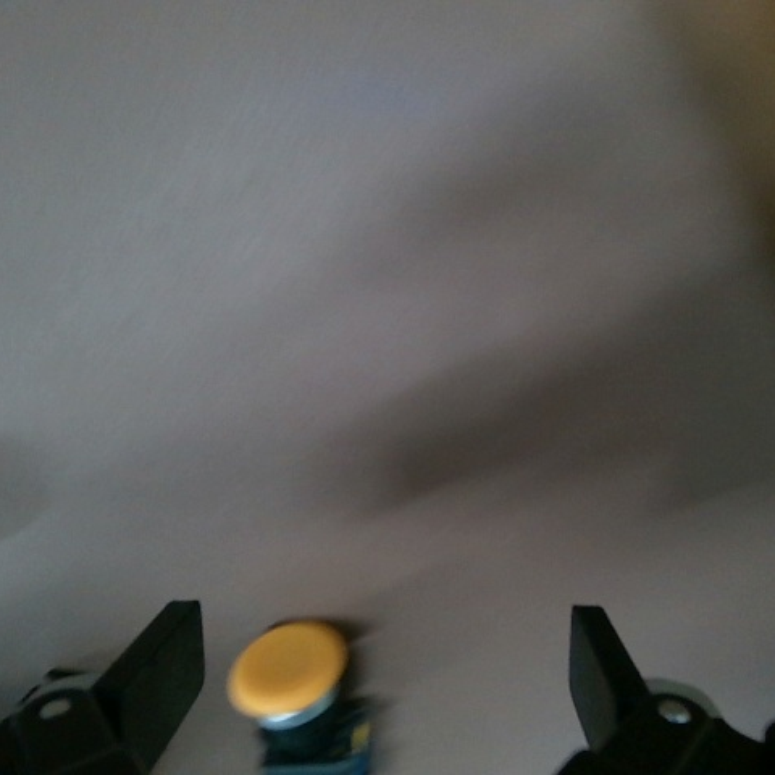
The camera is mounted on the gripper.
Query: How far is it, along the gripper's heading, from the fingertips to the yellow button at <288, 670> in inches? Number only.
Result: 2.3
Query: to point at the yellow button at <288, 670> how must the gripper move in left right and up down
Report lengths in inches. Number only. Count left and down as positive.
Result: [1.6, 2.0]
